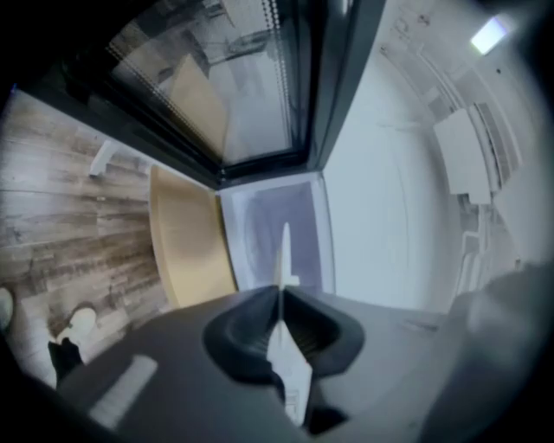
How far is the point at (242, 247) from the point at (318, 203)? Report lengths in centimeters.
That's roughly 18.8 cm.
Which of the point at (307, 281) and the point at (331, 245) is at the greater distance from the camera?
That would be the point at (307, 281).
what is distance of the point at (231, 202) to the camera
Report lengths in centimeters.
It's roughly 27.9 cm from the lens.
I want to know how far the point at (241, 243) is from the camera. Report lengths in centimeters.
It's about 28.1 cm away.
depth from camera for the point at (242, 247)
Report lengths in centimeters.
Estimated at 28.2 cm.
